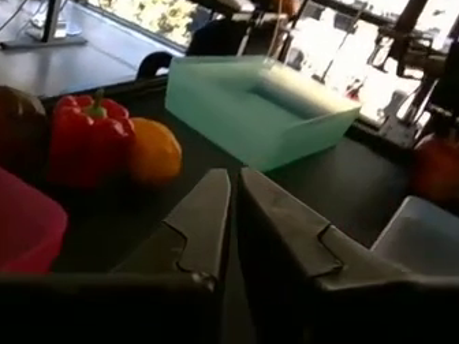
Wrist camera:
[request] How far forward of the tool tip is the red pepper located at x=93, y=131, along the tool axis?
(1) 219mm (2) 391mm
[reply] (1)
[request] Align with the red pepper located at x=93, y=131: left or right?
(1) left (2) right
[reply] (1)
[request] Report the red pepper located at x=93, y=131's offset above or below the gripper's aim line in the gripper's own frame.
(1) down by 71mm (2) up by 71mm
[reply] (1)
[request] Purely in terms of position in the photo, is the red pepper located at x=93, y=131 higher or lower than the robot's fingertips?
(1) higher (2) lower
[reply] (1)
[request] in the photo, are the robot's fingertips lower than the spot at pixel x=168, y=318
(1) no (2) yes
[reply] (1)
